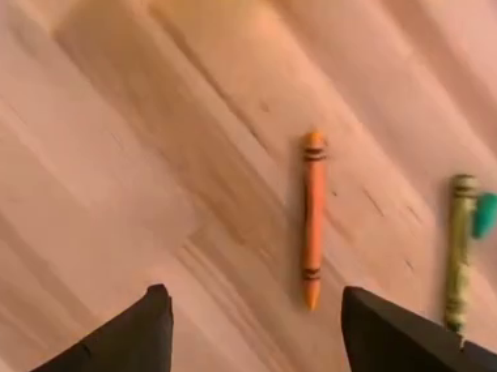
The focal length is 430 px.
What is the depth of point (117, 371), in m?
0.063
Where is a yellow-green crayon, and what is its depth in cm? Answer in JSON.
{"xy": [464, 184], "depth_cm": 22.0}
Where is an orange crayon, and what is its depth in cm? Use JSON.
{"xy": [315, 142], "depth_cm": 21.2}
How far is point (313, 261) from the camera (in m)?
0.219
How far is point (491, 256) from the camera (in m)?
0.228
